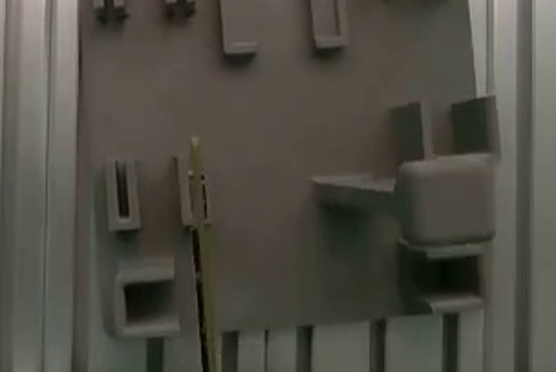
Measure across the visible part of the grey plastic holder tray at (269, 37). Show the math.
True span ≈ 19.5 cm
Opposite edges: (81, 126), (451, 118)
Span in the image = √((451 - 81)² + (126 - 118)²) = 370 px
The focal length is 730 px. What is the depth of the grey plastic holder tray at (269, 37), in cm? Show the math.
Depth = focal length × true span / span in the image = 730 × 19.5 / 370 = 38.5 cm
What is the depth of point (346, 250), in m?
0.38
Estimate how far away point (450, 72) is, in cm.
38.5
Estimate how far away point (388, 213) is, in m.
0.27
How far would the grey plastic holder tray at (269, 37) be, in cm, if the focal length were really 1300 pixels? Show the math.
Depth = focal length × true span / span in the image = 1300 × 19.5 / 370 = 68.5 cm
